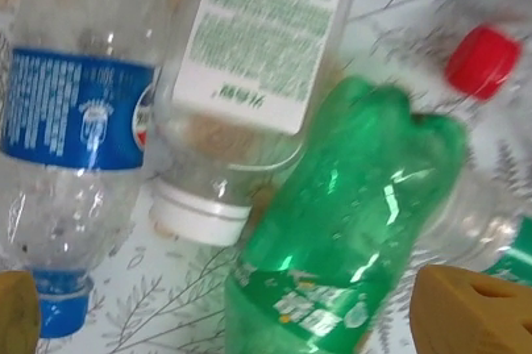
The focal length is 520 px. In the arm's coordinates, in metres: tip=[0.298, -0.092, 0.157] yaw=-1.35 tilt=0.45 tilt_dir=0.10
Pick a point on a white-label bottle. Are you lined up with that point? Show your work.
White-label bottle: at (260, 36)
Spot straight below the gripper: (208, 187)
Gap right in the image ≈ 0.022 m
Gap up in the image ≈ 0.061 m
Image right, in the arm's axes = (cos(yaw), sin(yaw)) = (cos(-1.35), sin(-1.35)) = (0.219, -0.976)
Image up, in the arm's axes = (-sin(yaw), cos(yaw)) = (0.976, 0.219)
Move = gap right × image right + gap up × image up = 0.022 × (0.219, -0.976) + 0.061 × (0.976, 0.219) = (0.064, -0.008) m
Target = tip + move = (0.298, -0.092) + (0.064, -0.008) = (0.362, -0.100) m
Length of the move = √(0.064² + (-0.008)²) = 0.064 m
Lined up (within 0.02 m)? 0.064 ≥ 0.02, so no
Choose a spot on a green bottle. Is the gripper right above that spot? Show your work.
Green bottle: at (345, 246)
Spot straight below the gripper: (208, 187)
Gap right in the image ≈ 0.050 m
Gap up in the image ≈ -0.019 m
Image right, in the arm's axes = (cos(yaw), sin(yaw)) = (cos(-1.35), sin(-1.35)) = (0.219, -0.976)
Image up, in the arm's axes = (-sin(yaw), cos(yaw)) = (0.976, 0.219)
Move = gap right × image right + gap up × image up = 0.050 × (0.219, -0.976) + (-0.019) × (0.976, 0.219) = (-0.008, -0.053) m
Target = tip + move = (0.298, -0.092) + (-0.008, -0.053) = (0.290, -0.145) m
Length of the move = √((-0.008)² + (-0.053)²) = 0.054 m
Lined up (within 0.02 m)? 0.054 ≥ 0.02, so no
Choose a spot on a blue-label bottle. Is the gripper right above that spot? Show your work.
Blue-label bottle: at (74, 141)
Spot straight below the gripper: (208, 187)
Gap right in the image ≈ -0.048 m
Gap up in the image ≈ 0.022 m
Image right, in the arm's axes = (cos(yaw), sin(yaw)) = (cos(-1.35), sin(-1.35)) = (0.219, -0.976)
Image up, in the arm's axes = (-sin(yaw), cos(yaw)) = (0.976, 0.219)
Move = gap right × image right + gap up × image up = -0.048 × (0.219, -0.976) + 0.022 × (0.976, 0.219) = (0.011, 0.052) m
Target = tip + move = (0.298, -0.092) + (0.011, 0.052) = (0.309, -0.040) m
Length of the move = √(0.011² + 0.052²) = 0.053 m
Lined up (within 0.02 m)? 0.053 ≥ 0.02, so no
